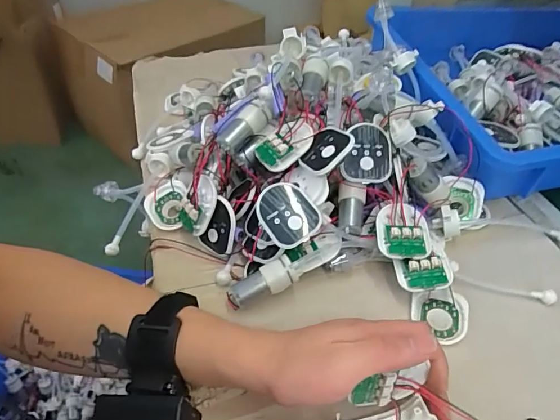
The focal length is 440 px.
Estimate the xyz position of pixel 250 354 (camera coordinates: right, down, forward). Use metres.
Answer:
(-0.019, 0.095, 0.288)

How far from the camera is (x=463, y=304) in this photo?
1.305ft

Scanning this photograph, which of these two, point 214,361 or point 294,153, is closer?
point 214,361

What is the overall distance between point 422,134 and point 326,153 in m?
0.205

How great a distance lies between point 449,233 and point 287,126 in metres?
0.202

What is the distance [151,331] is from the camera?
0.306m

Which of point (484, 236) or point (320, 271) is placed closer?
point (320, 271)

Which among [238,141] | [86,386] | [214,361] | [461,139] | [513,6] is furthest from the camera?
[86,386]

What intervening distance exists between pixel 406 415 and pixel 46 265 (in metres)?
0.297

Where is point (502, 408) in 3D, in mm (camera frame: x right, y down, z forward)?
(171, 153, 334)

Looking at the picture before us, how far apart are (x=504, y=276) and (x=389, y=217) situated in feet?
0.427

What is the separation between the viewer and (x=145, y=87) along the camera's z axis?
0.722 metres

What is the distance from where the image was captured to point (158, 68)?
780 millimetres

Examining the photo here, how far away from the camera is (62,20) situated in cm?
216.0

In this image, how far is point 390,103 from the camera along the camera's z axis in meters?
0.481

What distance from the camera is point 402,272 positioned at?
1.315 feet

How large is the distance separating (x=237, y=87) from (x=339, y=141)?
0.274 m

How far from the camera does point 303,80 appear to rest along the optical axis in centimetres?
46.2

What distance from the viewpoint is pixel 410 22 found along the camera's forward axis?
0.726 metres

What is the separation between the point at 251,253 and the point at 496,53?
56.8 centimetres

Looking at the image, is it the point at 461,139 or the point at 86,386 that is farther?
the point at 86,386

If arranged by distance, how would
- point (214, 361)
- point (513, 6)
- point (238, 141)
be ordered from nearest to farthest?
point (214, 361), point (238, 141), point (513, 6)

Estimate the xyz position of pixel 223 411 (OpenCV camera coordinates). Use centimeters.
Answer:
(-4.3, 15.3, 33.2)
